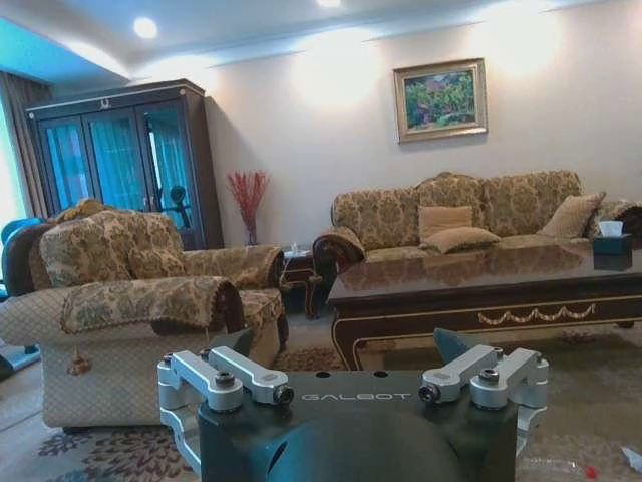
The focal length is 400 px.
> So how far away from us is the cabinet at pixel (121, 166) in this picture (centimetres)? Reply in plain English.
357 centimetres from the camera.
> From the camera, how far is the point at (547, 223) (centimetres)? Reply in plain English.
Estimated at 319 centimetres.
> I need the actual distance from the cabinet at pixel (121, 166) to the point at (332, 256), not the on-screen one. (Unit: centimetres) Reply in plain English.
About 217 centimetres apart.
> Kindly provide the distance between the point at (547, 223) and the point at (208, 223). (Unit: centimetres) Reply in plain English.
Just about 289 centimetres.
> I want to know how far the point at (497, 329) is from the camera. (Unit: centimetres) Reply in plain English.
Approximately 163 centimetres.
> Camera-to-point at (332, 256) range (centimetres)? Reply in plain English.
290 centimetres or so.
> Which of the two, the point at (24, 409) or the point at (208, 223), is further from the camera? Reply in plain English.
Looks like the point at (208, 223).
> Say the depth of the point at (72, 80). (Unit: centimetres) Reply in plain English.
The point at (72, 80) sits about 371 centimetres away.
